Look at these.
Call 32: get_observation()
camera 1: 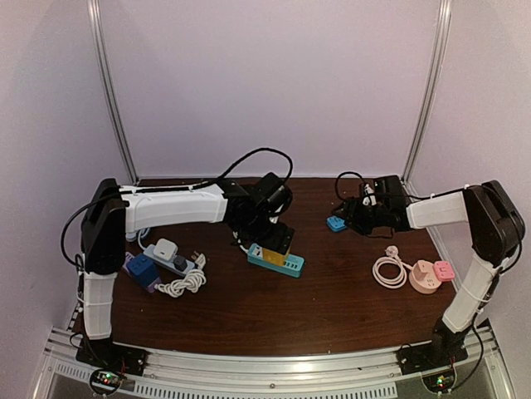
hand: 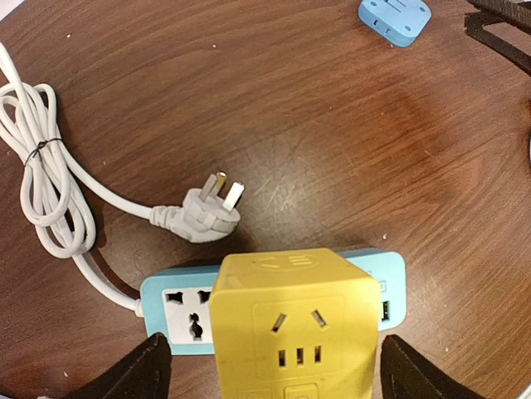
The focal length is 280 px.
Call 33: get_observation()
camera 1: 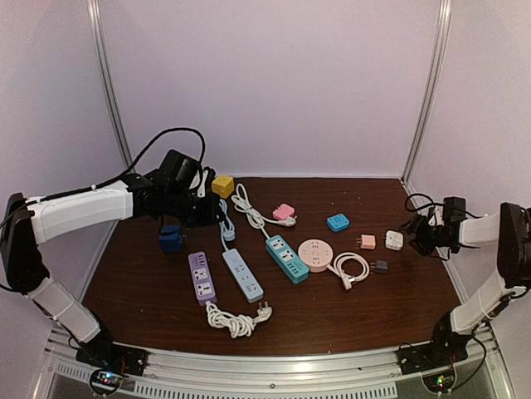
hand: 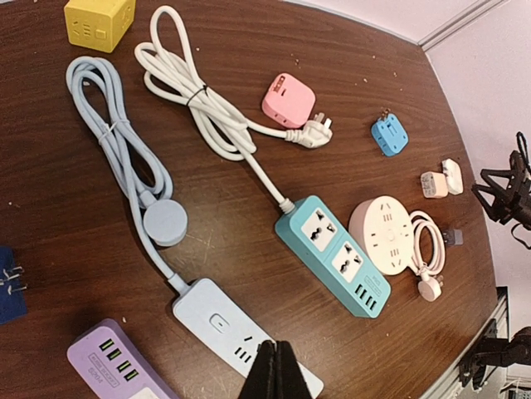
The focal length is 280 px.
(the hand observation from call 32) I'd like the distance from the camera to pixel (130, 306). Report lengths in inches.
approx. 6.3in
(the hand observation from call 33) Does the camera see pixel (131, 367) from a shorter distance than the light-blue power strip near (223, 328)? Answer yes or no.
yes
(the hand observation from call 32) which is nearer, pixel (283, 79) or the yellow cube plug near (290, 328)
the yellow cube plug near (290, 328)
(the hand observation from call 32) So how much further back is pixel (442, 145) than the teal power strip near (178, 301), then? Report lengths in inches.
approx. 1.8in
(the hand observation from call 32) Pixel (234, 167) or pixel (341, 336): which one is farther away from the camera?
pixel (234, 167)
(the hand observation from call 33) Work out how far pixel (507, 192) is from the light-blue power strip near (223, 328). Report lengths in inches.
approx. 19.4in
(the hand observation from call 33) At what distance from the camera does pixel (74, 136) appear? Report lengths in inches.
approx. 8.5in
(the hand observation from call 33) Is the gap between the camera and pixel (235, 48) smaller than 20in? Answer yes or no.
yes
